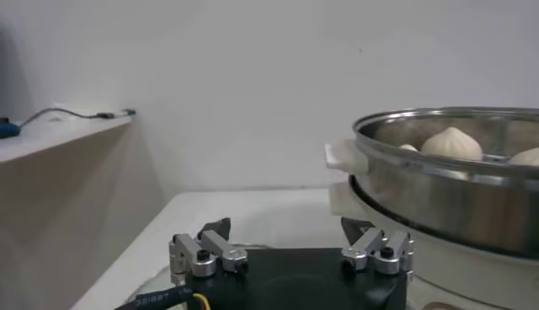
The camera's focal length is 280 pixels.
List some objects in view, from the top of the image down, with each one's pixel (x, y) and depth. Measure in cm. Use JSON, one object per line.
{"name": "blue plastic object", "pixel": [8, 129], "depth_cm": 45.4}
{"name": "metal steamer pot", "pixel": [492, 204], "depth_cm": 20.6}

